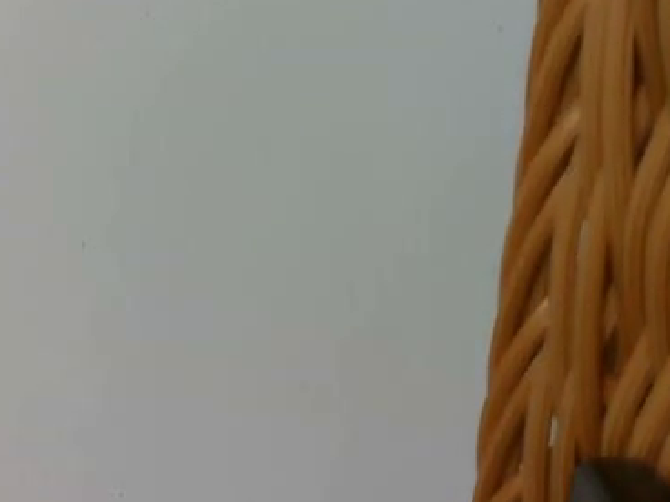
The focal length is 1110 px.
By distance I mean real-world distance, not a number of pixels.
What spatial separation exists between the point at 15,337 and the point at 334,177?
0.087 metres

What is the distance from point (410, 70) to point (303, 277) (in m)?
0.060

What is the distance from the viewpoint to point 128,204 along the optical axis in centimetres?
26.3

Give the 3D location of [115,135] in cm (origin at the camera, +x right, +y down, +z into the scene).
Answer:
(-5.2, -2.7, 26.0)

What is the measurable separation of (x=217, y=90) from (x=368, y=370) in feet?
0.273

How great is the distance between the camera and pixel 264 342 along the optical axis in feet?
0.921

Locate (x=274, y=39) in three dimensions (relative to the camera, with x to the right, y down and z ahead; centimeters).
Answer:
(-1.5, -5.2, 27.2)

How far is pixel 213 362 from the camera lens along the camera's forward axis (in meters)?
0.276

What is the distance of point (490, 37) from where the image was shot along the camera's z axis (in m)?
0.294

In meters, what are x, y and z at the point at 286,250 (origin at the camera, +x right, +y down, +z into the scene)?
(-0.012, 0.000, 0.280)

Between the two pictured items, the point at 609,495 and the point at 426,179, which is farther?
the point at 426,179

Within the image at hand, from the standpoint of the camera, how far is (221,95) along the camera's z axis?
26.9 centimetres

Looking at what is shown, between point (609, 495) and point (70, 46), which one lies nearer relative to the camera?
point (609, 495)

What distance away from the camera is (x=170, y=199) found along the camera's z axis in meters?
0.267

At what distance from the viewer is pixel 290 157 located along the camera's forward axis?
27.8cm

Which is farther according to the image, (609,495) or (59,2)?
(59,2)

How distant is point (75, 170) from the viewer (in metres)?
0.257

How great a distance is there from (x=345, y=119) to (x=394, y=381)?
0.231ft

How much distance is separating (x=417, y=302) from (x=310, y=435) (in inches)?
1.76

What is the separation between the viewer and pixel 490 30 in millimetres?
294
